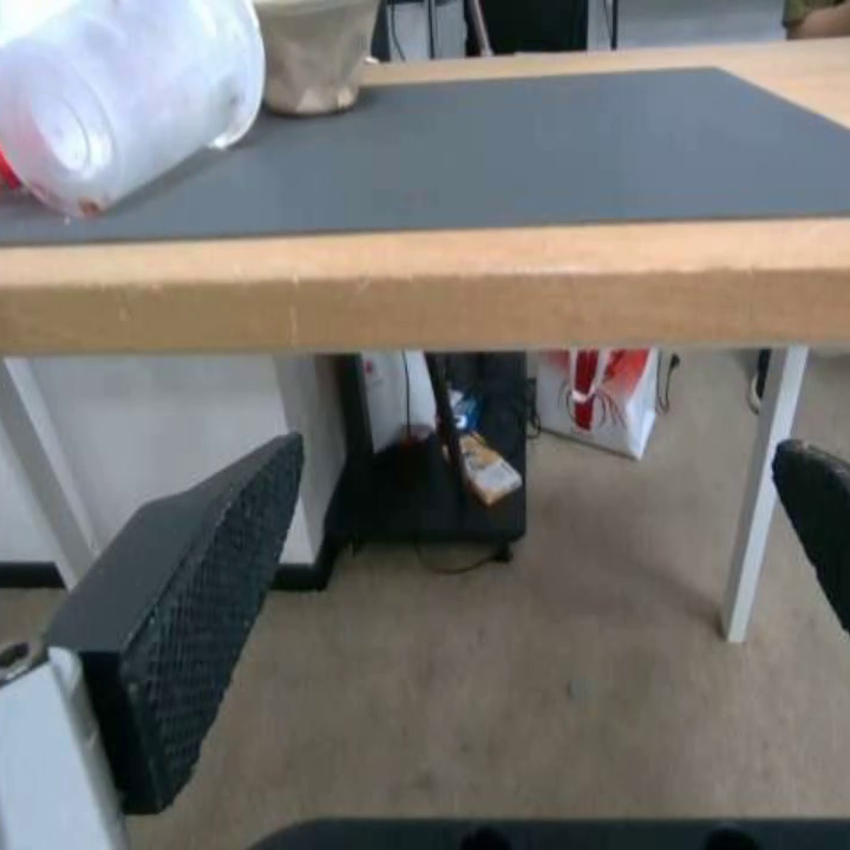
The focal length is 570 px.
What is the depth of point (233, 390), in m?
0.975
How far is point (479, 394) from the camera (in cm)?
146.0
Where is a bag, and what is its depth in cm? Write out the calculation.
Pixel: (593, 391)
Opposite edges: (537, 398), (654, 404)
Size in the image = sqrt((654 - 537)^2 + (404 - 398)^2) = 117 px
True size: about 28.9 cm
Depth = focal length * true size / size in the image = 570 * 28.9 / 117 = 140.8 cm
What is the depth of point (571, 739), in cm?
89.9
